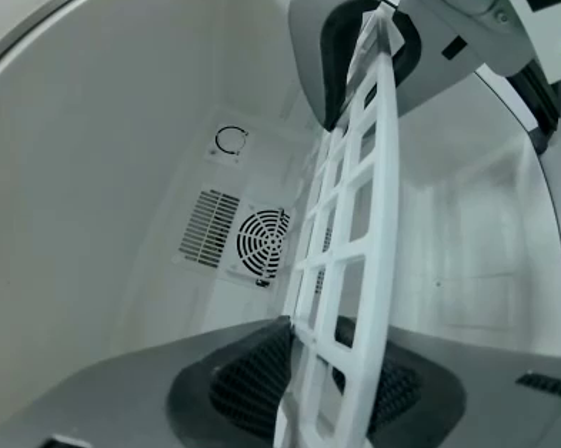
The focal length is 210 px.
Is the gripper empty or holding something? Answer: The gripper is holding a white plastic piece.
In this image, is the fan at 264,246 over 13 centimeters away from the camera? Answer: yes
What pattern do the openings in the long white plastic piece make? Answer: They make a grid of roughly rectangular holes.
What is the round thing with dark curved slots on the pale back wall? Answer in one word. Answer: fan
